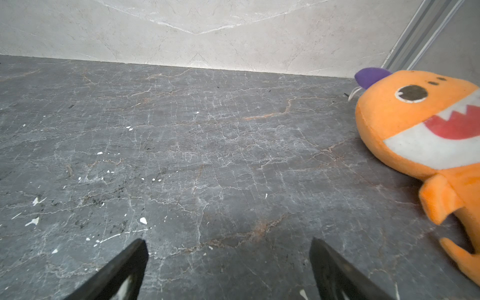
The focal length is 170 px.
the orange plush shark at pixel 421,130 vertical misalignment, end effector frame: 3 cm up
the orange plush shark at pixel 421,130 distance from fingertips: 20 cm
